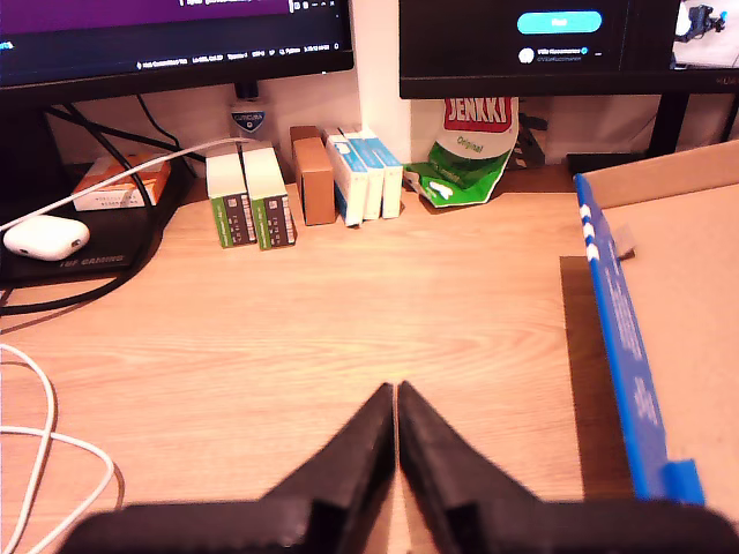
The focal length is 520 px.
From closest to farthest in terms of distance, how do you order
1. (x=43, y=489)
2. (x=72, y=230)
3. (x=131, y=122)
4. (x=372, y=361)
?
(x=43, y=489), (x=372, y=361), (x=72, y=230), (x=131, y=122)

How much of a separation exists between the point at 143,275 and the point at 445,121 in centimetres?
34.4

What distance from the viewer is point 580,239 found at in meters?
0.456

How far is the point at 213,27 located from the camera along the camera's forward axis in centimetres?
44.0

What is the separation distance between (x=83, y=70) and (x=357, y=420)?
0.434 m

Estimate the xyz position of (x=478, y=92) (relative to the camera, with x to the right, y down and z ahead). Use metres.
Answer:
(0.085, -0.172, 0.463)

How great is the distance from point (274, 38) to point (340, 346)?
0.294m

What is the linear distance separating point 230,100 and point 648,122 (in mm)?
464

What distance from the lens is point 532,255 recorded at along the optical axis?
0.436 metres

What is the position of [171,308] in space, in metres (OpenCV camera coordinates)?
(-0.156, 0.016, 0.387)

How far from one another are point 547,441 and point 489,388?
0.152 feet

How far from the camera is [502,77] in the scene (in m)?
0.454

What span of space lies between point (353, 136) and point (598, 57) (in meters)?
0.240

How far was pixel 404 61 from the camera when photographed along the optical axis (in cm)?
45.4

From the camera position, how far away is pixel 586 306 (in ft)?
1.222

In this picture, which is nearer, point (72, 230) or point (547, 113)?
point (72, 230)

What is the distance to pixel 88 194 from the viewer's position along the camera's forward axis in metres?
0.486

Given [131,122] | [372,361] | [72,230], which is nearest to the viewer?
[372,361]

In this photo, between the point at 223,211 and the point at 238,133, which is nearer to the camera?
the point at 223,211

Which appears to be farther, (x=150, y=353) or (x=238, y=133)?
(x=238, y=133)

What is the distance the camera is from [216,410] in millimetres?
299

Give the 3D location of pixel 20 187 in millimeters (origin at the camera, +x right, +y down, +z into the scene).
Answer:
(-336, -93, 486)

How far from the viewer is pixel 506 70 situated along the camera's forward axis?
0.450m
